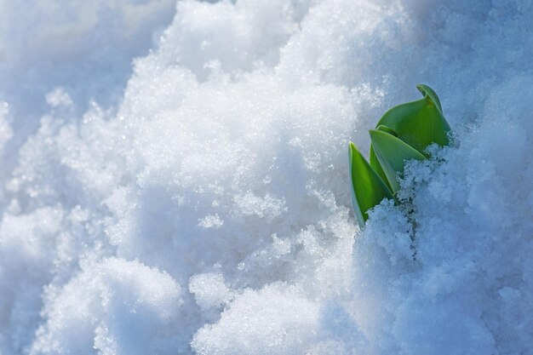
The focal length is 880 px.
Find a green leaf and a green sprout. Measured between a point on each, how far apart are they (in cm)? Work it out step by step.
Green leaf: pixel (364, 186), depth ≈ 47.3 cm
Green sprout: pixel (395, 149), depth ≈ 46.3 cm
Offset in the image plane ≈ 2.4 cm
Depth offset = 47.3 − 46.3 = 1.0 cm
Straight-line distance = √(offset in the image plane² + depth offset²) = √(2.4² + 1.0²) = 2.6 cm
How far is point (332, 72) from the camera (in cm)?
57.2
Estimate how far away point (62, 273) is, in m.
0.613
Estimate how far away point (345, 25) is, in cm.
58.2
